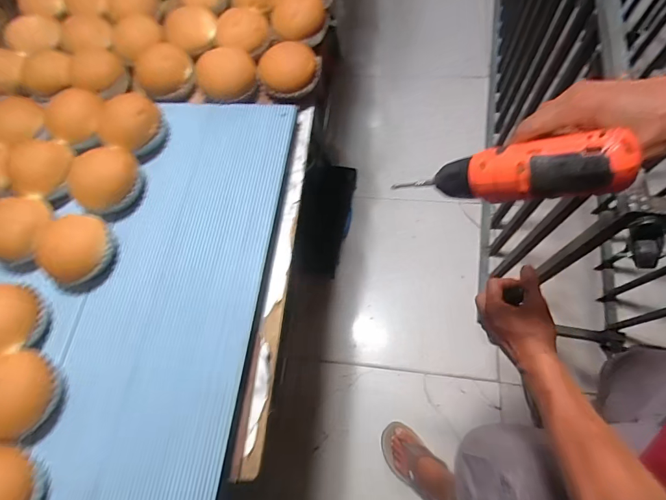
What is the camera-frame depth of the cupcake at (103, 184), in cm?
55.5
